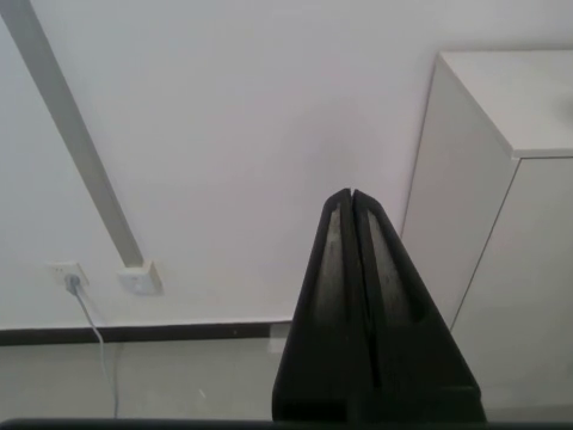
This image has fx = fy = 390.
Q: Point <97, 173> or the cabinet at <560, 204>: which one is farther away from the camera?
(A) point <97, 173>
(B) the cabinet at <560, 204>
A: A
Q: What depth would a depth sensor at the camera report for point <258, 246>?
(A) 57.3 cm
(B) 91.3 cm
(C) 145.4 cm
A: B
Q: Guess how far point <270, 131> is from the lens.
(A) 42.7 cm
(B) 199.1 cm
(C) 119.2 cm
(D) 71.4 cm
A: D
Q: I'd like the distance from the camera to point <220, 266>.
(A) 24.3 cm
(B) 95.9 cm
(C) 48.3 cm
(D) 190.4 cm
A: B
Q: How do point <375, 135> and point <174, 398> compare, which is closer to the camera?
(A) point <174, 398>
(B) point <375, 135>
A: B
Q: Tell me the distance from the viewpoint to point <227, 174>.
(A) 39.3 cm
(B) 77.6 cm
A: B
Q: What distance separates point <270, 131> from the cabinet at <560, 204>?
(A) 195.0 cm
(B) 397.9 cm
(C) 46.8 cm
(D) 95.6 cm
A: C
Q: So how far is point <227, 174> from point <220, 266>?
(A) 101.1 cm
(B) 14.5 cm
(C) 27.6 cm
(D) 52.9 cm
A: C
